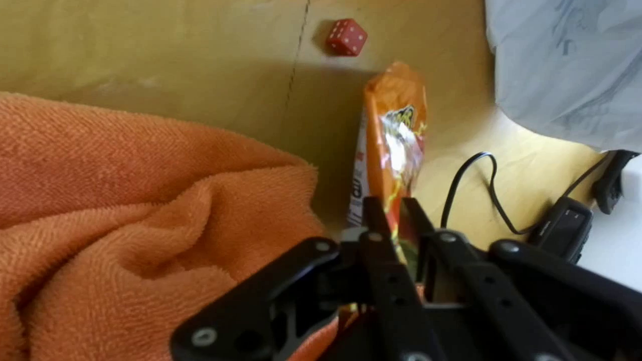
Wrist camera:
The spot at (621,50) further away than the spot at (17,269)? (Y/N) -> Y
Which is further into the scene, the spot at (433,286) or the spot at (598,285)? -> The spot at (433,286)
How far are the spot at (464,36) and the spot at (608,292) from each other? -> About 227 millimetres
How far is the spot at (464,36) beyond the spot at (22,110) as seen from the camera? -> About 147 millimetres
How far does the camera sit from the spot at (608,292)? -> About 99 millimetres
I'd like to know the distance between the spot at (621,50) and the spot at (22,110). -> About 405 millimetres
